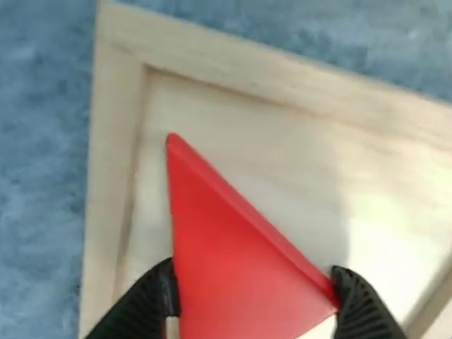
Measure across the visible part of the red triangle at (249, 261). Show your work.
Physical size ≈ 3.6 cm
Edge pixels: (175, 268), (304, 257)
Size in pixels = √((304 − 175)² + (268 − 257)²) = 129 px
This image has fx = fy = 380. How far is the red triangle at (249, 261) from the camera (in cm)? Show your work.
Distance from the camera = focal length × physical size / size in pixels = 380 × 3.6 / 129 = 10.6 cm
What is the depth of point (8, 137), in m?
0.10
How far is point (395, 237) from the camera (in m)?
0.11
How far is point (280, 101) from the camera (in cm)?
8.2
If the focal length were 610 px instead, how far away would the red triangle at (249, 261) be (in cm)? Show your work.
Distance from the camera = focal length × physical size / size in pixels = 610 × 3.6 / 129 = 17.0 cm
